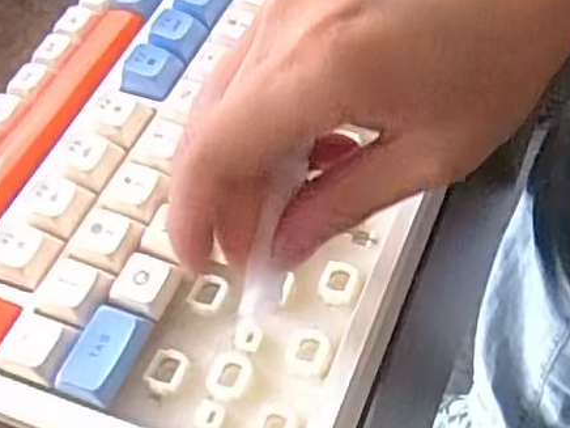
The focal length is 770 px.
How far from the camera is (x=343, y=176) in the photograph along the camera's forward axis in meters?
0.21

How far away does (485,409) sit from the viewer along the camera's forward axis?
0.82 metres

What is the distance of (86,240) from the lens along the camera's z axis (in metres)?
0.27

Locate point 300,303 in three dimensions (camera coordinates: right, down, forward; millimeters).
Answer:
(7, 28, 257)

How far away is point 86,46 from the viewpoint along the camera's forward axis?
1.160 ft

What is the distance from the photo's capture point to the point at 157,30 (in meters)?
0.30

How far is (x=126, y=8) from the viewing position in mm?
359

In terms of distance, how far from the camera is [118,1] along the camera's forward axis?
36.3 centimetres

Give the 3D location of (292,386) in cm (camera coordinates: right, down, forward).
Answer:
(0.4, 5.1, 24.6)

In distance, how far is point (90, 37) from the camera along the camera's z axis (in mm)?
355

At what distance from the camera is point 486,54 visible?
18.6 centimetres

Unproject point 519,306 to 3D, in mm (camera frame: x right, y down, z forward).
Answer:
(244, 95, 780)
